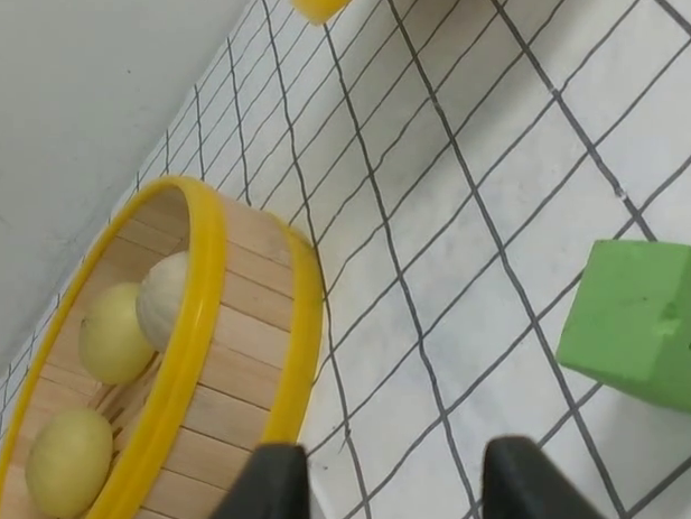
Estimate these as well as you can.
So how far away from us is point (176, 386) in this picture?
Roughly 42.8 centimeters.

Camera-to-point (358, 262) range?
Approximately 46.8 centimeters.

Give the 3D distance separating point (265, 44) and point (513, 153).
Just about 38.2 centimeters.

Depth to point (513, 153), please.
39.1 centimeters or so.

